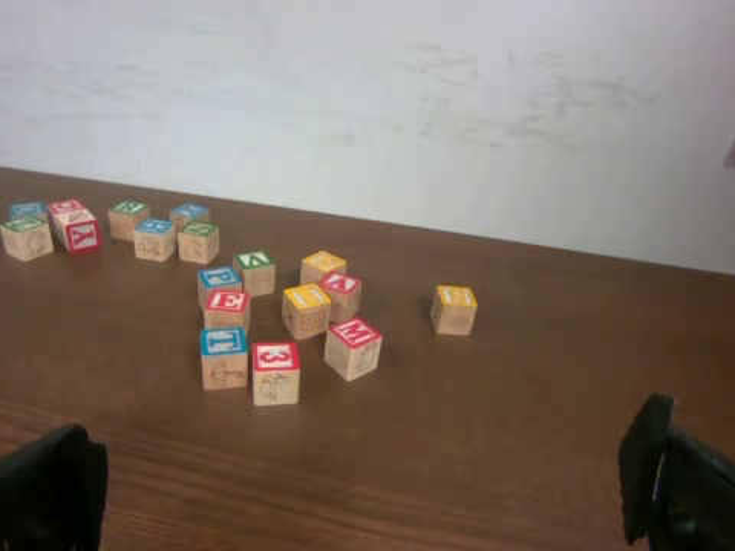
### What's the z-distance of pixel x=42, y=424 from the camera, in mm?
Around 294 mm.

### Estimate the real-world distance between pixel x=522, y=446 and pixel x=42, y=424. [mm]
Best guess: 307 mm.

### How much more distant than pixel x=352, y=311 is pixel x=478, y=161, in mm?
Just about 151 mm.

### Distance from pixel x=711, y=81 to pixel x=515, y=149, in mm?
Best guess: 195 mm.

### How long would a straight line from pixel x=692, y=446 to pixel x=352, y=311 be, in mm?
Somewhere around 353 mm.

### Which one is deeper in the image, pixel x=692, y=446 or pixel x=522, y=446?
Pixel x=522, y=446 is more distant.

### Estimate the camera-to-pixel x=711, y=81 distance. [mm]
Depth: 518 mm.

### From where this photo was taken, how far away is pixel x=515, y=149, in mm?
It's roughly 568 mm from the lens.

